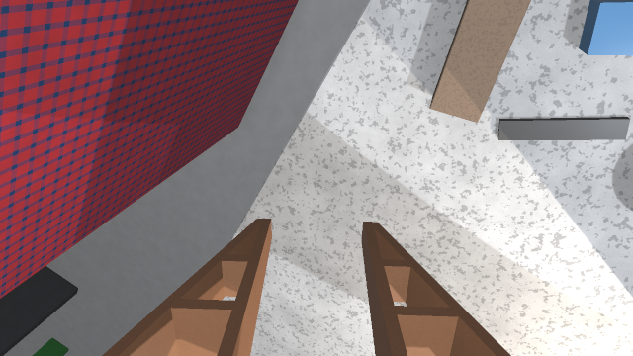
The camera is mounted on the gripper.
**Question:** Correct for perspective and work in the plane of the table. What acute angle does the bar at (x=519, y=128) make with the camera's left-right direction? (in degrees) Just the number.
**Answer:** 7

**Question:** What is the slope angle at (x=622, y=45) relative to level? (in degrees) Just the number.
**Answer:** 0

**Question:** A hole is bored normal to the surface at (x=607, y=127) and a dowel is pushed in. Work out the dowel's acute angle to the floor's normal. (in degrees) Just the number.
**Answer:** 0

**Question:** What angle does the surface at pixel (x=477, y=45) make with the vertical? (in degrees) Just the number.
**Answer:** 90

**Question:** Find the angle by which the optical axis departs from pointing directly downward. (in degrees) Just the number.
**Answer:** 33

